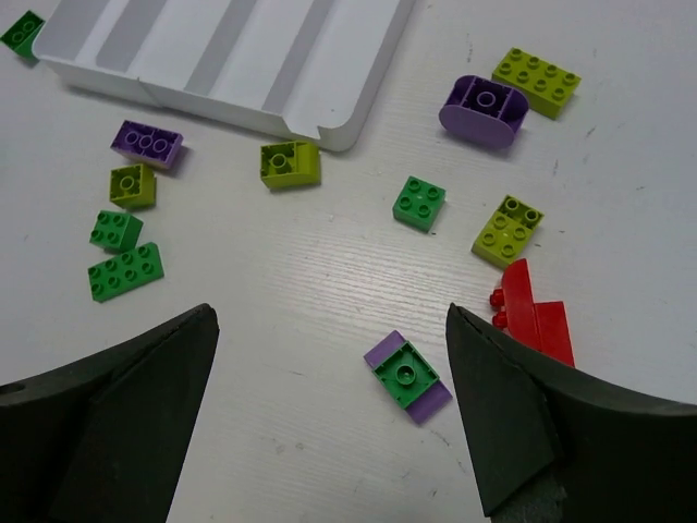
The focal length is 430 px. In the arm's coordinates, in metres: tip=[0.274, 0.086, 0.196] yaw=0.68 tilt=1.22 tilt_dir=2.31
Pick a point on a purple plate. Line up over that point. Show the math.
Purple plate: pixel (429, 402)
Spot straight below the gripper: (375, 364)
Error right in the picture ≈ 0.036 m
Error up in the picture ≈ -0.025 m
Picture right, in the arm's axes = (cos(yaw), sin(yaw)) = (cos(0.68), sin(0.68)) = (0.778, 0.629)
Picture up, in the arm's axes = (-sin(yaw), cos(yaw)) = (-0.629, 0.778)
Move = error right · picture right + error up · picture up = 0.036 · (0.778, 0.629) + (-0.025) · (-0.629, 0.778) = (0.044, 0.003) m
Goal = tip + move = (0.274, 0.086) + (0.044, 0.003) = (0.318, 0.089) m
Distance to move = √(0.044² + 0.003²) = 0.044 m
Lined up to begin with (within 0.02 m)? 0.044 ≥ 0.02, so no
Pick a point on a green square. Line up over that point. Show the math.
Green square: pixel (419, 203)
Spot straight below the gripper: (375, 364)
Error right in the picture ≈ 0.036 m
Error up in the picture ≈ 0.123 m
Picture right, in the arm's axes = (cos(yaw), sin(yaw)) = (cos(0.68), sin(0.68)) = (0.778, 0.629)
Picture up, in the arm's axes = (-sin(yaw), cos(yaw)) = (-0.629, 0.778)
Move = error right · picture right + error up · picture up = 0.036 · (0.778, 0.629) + 0.123 · (-0.629, 0.778) = (-0.049, 0.118) m
Goal = tip + move = (0.274, 0.086) + (-0.049, 0.118) = (0.225, 0.204) m
Distance to move = √((-0.049)² + 0.118²) = 0.128 m
Lined up to begin with (within 0.02 m)? 0.128 ≥ 0.02, so no
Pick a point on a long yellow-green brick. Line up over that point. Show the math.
Long yellow-green brick: pixel (534, 82)
Spot straight below the gripper: (375, 364)
Error right in the picture ≈ 0.134 m
Error up in the picture ≈ 0.225 m
Picture right, in the arm's axes = (cos(yaw), sin(yaw)) = (cos(0.68), sin(0.68)) = (0.778, 0.629)
Picture up, in the arm's axes = (-sin(yaw), cos(yaw)) = (-0.629, 0.778)
Move = error right · picture right + error up · picture up = 0.134 · (0.778, 0.629) + 0.225 · (-0.629, 0.778) = (-0.037, 0.259) m
Goal = tip + move = (0.274, 0.086) + (-0.037, 0.259) = (0.237, 0.345) m
Distance to move = √((-0.037)² + 0.259²) = 0.262 m
Lined up to begin with (within 0.02 m)? 0.262 ≥ 0.02, so no
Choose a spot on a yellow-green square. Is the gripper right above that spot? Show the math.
Yellow-green square: pixel (509, 229)
Spot straight below the gripper: (375, 364)
Error right in the picture ≈ 0.101 m
Error up in the picture ≈ 0.097 m
Picture right, in the arm's axes = (cos(yaw), sin(yaw)) = (cos(0.68), sin(0.68)) = (0.778, 0.629)
Picture up, in the arm's axes = (-sin(yaw), cos(yaw)) = (-0.629, 0.778)
Move = error right · picture right + error up · picture up = 0.101 · (0.778, 0.629) + 0.097 · (-0.629, 0.778) = (0.018, 0.139) m
Goal = tip + move = (0.274, 0.086) + (0.018, 0.139) = (0.292, 0.225) m
Distance to move = √(0.018² + 0.139²) = 0.140 m
Lined up (within 0.02 m)? 0.140 ≥ 0.02, so no
